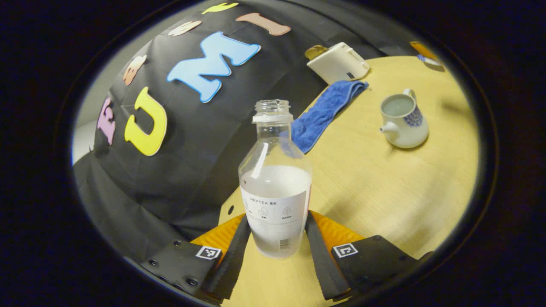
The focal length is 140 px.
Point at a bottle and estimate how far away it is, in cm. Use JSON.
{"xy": [275, 174], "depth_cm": 9.4}
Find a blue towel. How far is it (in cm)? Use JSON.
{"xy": [309, 125], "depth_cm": 42.5}
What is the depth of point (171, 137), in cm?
51.7
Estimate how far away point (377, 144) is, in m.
0.199
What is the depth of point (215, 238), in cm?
8.5
